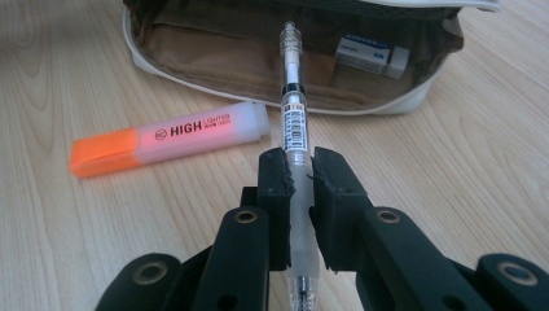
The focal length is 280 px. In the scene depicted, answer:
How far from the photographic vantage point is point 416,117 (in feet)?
0.57

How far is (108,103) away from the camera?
0.20 metres

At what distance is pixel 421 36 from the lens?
182 millimetres

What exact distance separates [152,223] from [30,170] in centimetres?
9.7

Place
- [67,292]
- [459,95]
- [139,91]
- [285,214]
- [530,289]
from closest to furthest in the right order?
[530,289]
[285,214]
[67,292]
[459,95]
[139,91]

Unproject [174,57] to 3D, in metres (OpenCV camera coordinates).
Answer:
(-0.073, -0.072, 0.206)

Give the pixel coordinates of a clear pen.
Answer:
[293,97]

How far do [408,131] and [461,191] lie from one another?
43 millimetres

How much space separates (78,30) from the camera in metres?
0.24

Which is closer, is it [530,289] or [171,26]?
[530,289]

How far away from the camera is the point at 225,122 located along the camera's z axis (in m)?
0.17

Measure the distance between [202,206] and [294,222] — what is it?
8.6 cm

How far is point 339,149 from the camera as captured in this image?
0.553 feet

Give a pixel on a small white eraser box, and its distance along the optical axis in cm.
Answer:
(372, 53), 17.4 cm

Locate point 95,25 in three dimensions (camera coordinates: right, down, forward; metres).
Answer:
(-0.156, -0.113, 0.243)

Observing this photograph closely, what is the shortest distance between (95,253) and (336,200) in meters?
0.15

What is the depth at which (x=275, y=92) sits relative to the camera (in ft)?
0.59

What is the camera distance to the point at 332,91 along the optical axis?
0.566ft

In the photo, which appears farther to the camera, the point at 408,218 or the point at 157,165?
the point at 157,165
